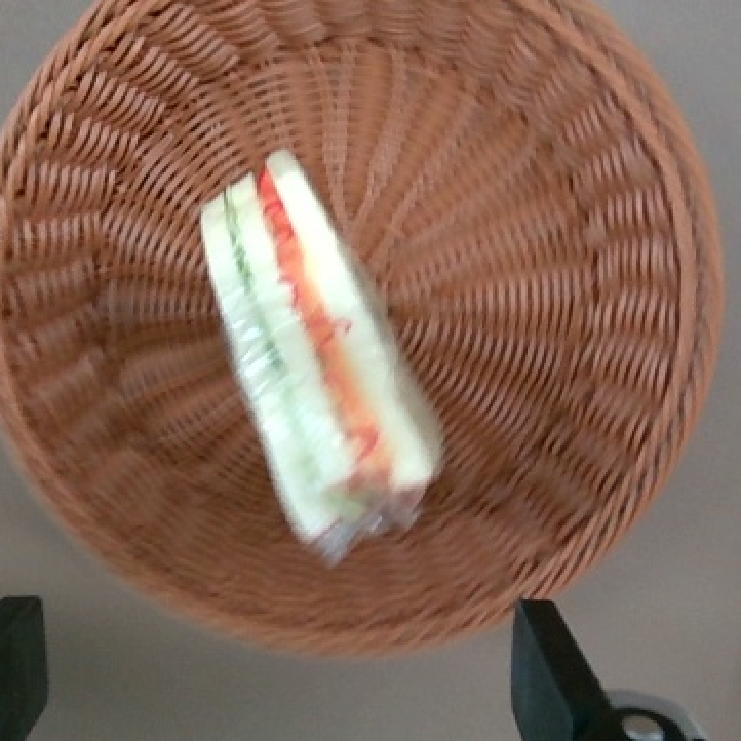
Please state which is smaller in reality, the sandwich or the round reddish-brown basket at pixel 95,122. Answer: sandwich
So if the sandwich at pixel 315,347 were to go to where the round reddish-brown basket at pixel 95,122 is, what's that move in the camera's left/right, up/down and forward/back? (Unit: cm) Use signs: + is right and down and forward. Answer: [-8.9, -9.0, 4.5]
